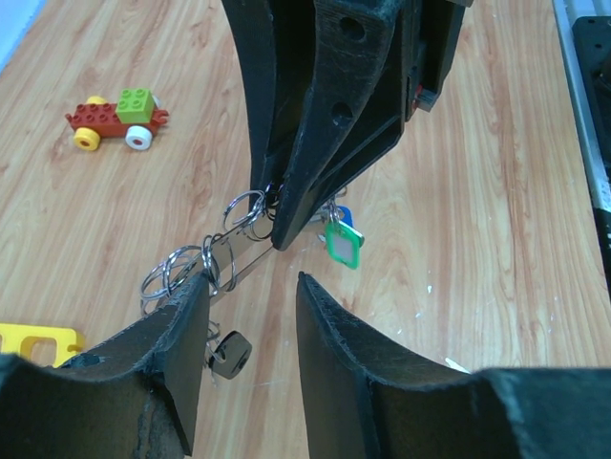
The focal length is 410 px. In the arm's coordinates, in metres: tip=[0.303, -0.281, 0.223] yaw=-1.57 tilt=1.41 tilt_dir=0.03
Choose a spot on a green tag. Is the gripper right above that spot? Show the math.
Green tag: pixel (344, 244)
Where the gripper would land: (300, 382)
Offset right in the image ~ 0.039 m
Offset up in the image ~ 0.058 m
Image right, in the arm's axes = (cos(yaw), sin(yaw)) = (cos(-1.57), sin(-1.57)) = (0.001, -1.000)
Image up, in the arm's axes = (-sin(yaw), cos(yaw)) = (1.000, 0.001)
Move = offset right * image right + offset up * image up = 0.039 * (0.001, -1.000) + 0.058 * (1.000, 0.001) = (0.058, -0.039) m
Target = tip + move = (0.303, -0.281) + (0.058, -0.039) = (0.361, -0.320) m
Length of the move = sqrt(0.058**2 + (-0.039)**2) = 0.070 m
Lined up (within 0.02 m)? 0.070 >= 0.02, so no
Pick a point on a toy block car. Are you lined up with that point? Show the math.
Toy block car: pixel (115, 117)
Where the gripper would land: (300, 382)
Offset right in the image ~ -0.186 m
Offset up in the image ~ 0.276 m
Image right, in the arm's axes = (cos(yaw), sin(yaw)) = (cos(-1.57), sin(-1.57)) = (0.001, -1.000)
Image up, in the arm's axes = (-sin(yaw), cos(yaw)) = (1.000, 0.001)
Move = offset right * image right + offset up * image up = -0.186 * (0.001, -1.000) + 0.276 * (1.000, 0.001) = (0.276, 0.186) m
Target = tip + move = (0.303, -0.281) + (0.276, 0.186) = (0.579, -0.095) m
Length of the move = sqrt(0.276**2 + 0.186**2) = 0.333 m
Lined up (within 0.02 m)? 0.333 >= 0.02, so no
